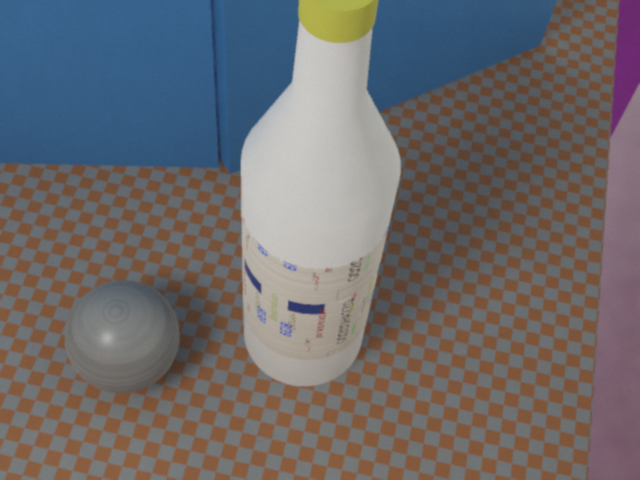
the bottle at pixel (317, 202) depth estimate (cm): 43
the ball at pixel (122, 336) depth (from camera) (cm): 54
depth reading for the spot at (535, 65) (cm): 74
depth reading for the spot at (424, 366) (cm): 61
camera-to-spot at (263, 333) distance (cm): 55
